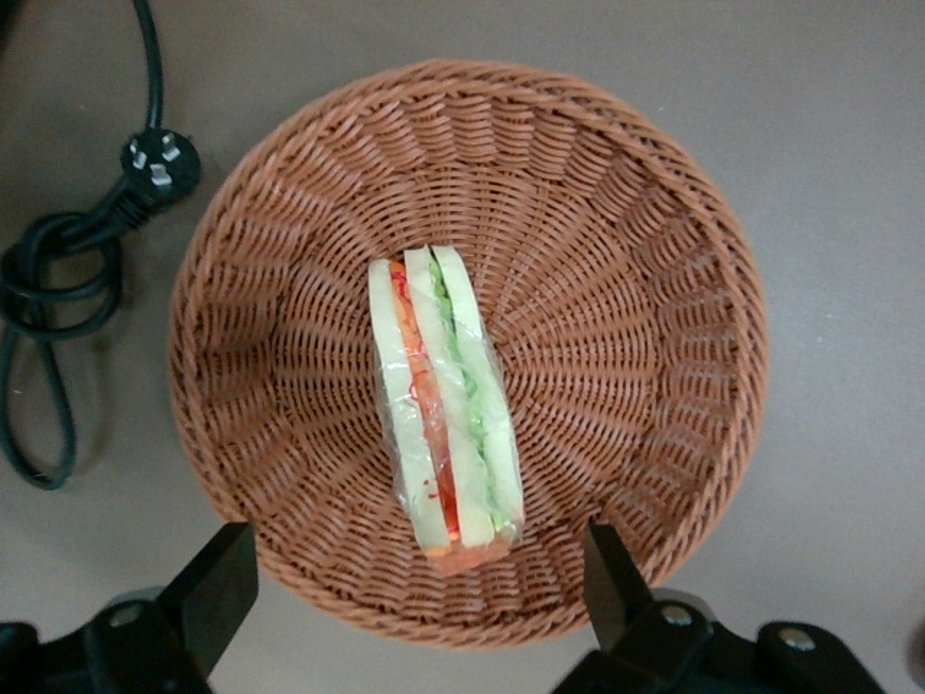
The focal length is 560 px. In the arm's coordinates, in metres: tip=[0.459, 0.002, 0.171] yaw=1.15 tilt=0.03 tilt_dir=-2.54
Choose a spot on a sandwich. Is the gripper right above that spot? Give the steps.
Sandwich: at (448, 418)
Spot straight below the gripper: (438, 467)
Error right in the picture: about 0.003 m
Error up in the picture: about 0.016 m
Picture right, in the arm's axes = (cos(yaw), sin(yaw)) = (cos(1.15), sin(1.15)) = (0.408, 0.913)
Picture up, in the arm's axes = (-sin(yaw), cos(yaw)) = (-0.913, 0.408)
Move = error right * picture right + error up * picture up = 0.003 * (0.408, 0.913) + 0.016 * (-0.913, 0.408) = (-0.013, 0.009) m
Target = tip + move = (0.459, 0.002) + (-0.013, 0.009) = (0.446, 0.011) m
Length of the move = sqrt((-0.013)^2 + 0.009^2) = 0.016 m
Lined up (within 0.02 m)? 0.016 < 0.02, so yes
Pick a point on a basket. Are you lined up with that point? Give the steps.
Basket: at (601, 246)
Spot straight below the gripper: (438, 467)
Error right in the picture: about 0.081 m
Error up in the picture: about 0.088 m
Picture right, in the arm's axes = (cos(yaw), sin(yaw)) = (cos(1.15), sin(1.15)) = (0.408, 0.913)
Picture up, in the arm's axes = (-sin(yaw), cos(yaw)) = (-0.913, 0.408)
Move = error right * picture right + error up * picture up = 0.081 * (0.408, 0.913) + 0.088 * (-0.913, 0.408) = (-0.047, 0.110) m
Target = tip + move = (0.459, 0.002) + (-0.047, 0.110) = (0.412, 0.112) m
Length of the move = sqrt((-0.047)^2 + 0.110^2) = 0.120 m
Lined up (within 0.02 m)? 0.120 >= 0.02, so no
